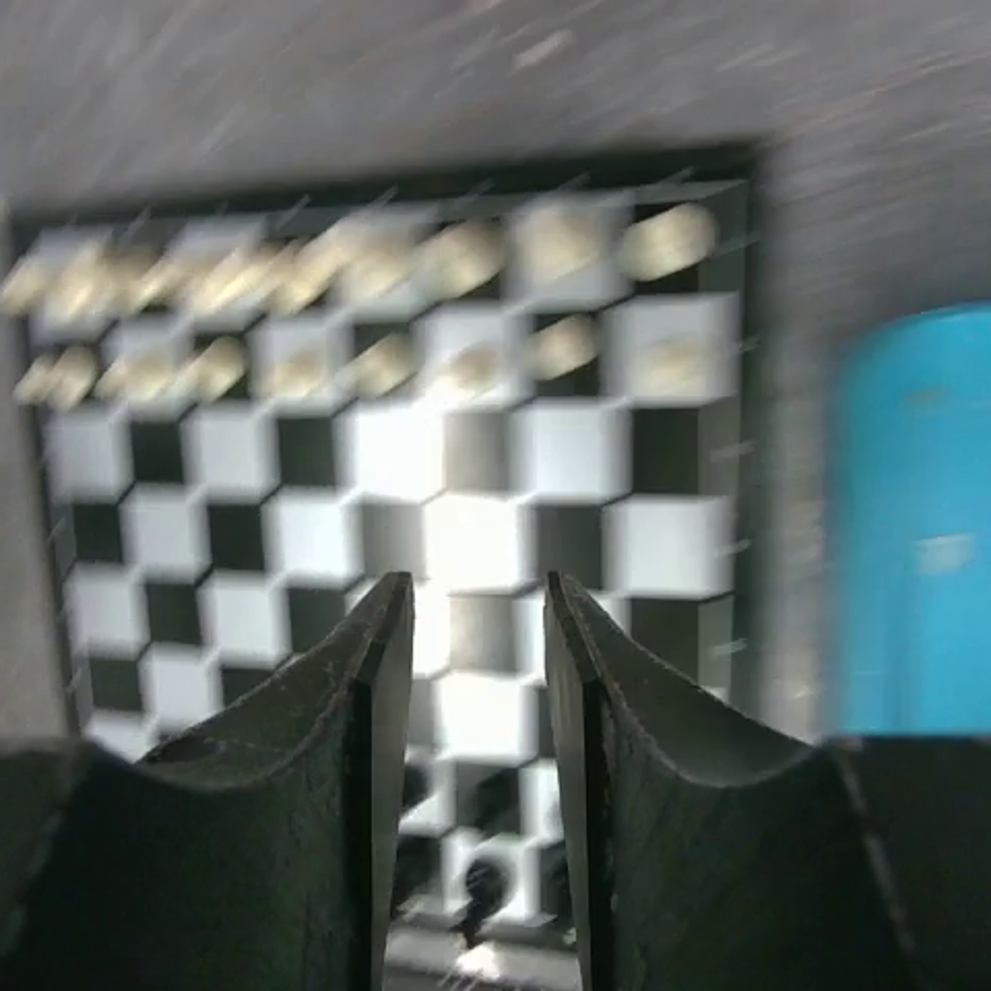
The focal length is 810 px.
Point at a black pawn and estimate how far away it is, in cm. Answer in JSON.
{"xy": [484, 878], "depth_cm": 29.6}
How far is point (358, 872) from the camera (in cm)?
10.1
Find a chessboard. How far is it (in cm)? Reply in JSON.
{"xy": [471, 380], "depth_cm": 26.7}
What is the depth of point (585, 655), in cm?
11.0
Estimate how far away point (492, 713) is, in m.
0.29
